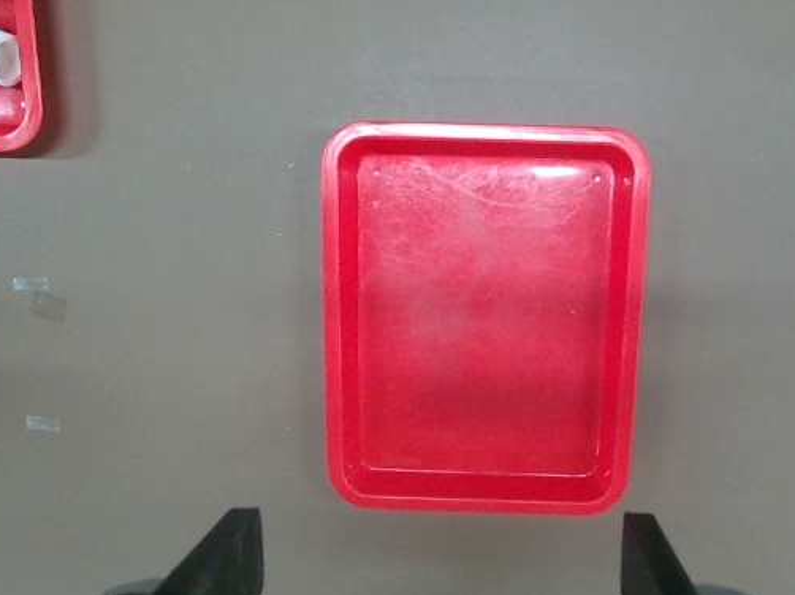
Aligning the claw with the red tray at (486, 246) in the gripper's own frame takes 13 millimeters to the right and 66 millimeters up.
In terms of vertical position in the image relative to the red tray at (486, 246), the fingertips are further down.
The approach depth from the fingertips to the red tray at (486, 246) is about 374 millimeters.
